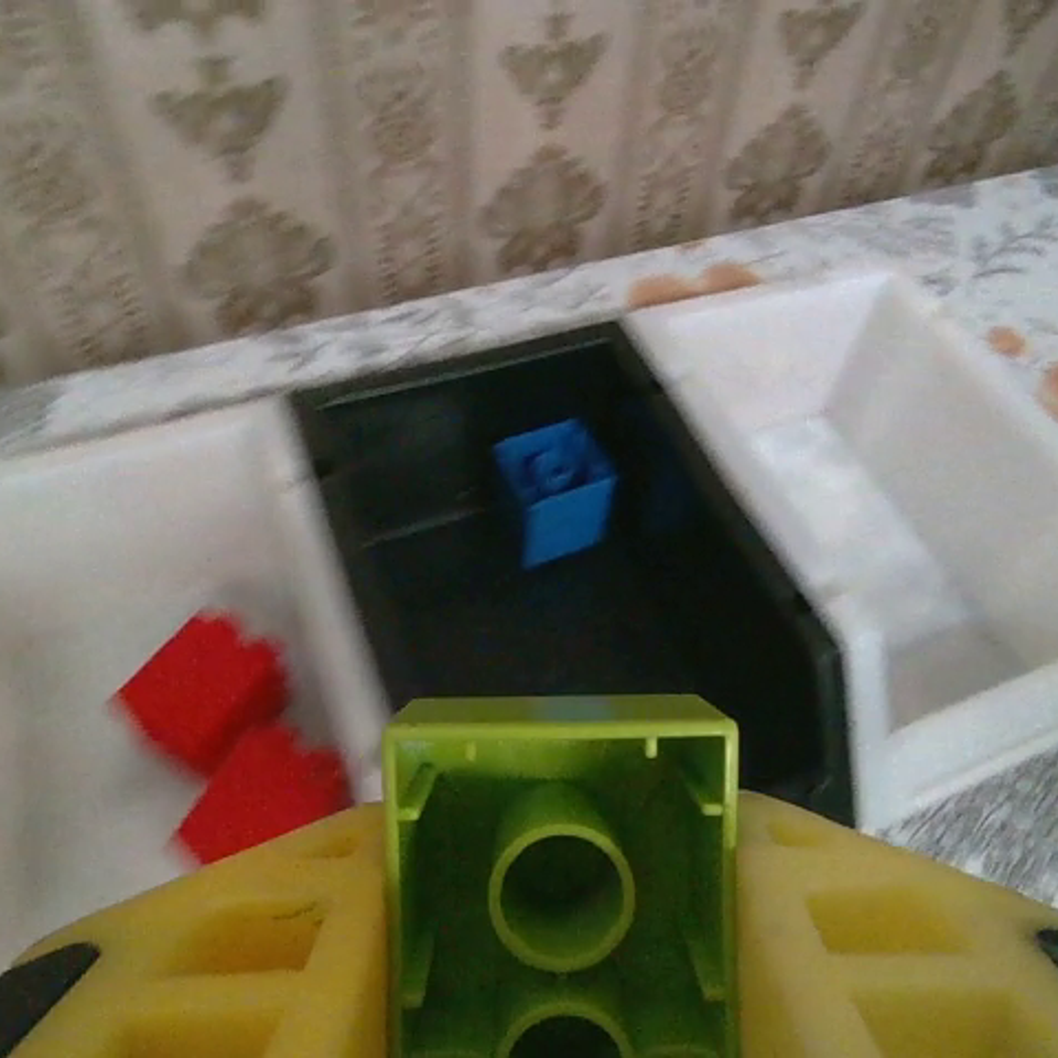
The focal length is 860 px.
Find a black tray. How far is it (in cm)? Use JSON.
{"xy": [679, 607], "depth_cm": 30.3}
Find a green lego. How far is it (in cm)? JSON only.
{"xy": [556, 920], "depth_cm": 8.4}
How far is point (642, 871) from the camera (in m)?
0.088
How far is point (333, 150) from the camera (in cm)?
36.3
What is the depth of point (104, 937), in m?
0.065
